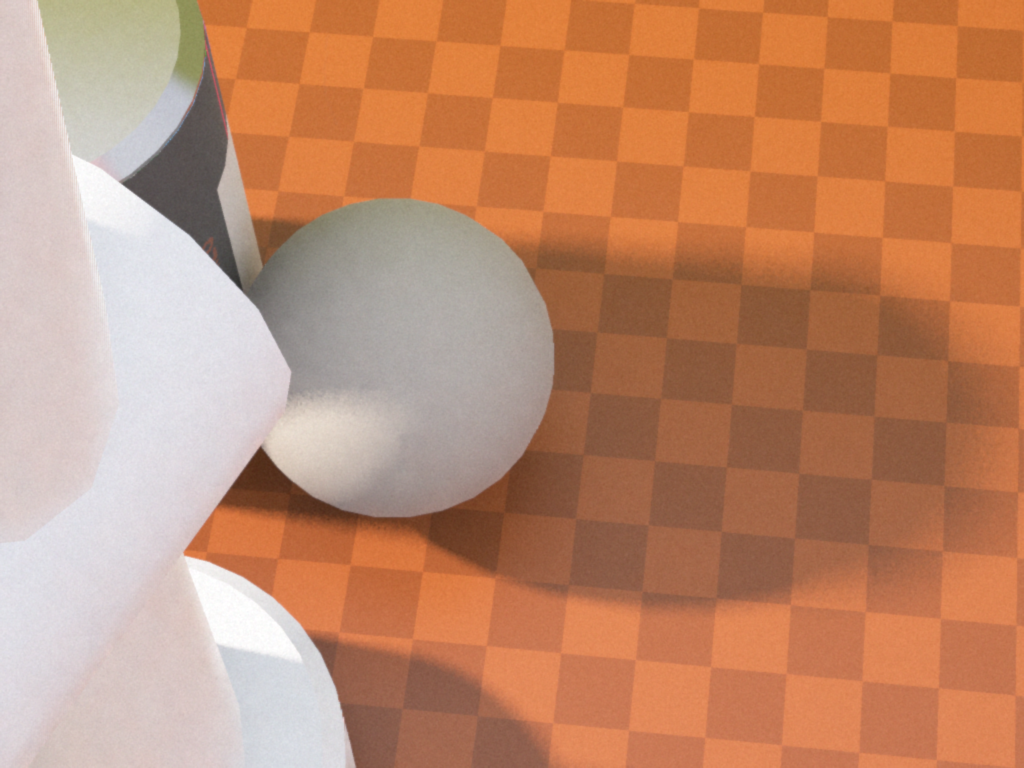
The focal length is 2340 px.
Estimate the distance between the camera and the spot at (83, 416).
approx. 30.5 centimeters
Estimate the distance between the camera and the ball seen at (403, 356).
approx. 45.7 centimeters
Estimate the distance between the camera and the spot at (457, 294).
approx. 46.2 centimeters
Estimate the distance between the camera and the spot at (707, 139).
approx. 55.6 centimeters
Estimate the distance between the camera and the spot at (638, 136).
approx. 55.7 centimeters
Estimate the distance between the camera and the spot at (320, 431).
approx. 46.4 centimeters
What depth does the camera see the spot at (448, 606) at?
approx. 49.9 centimeters
Tell me the distance from the viewpoint to the spot at (207, 45).
approx. 44.6 centimeters
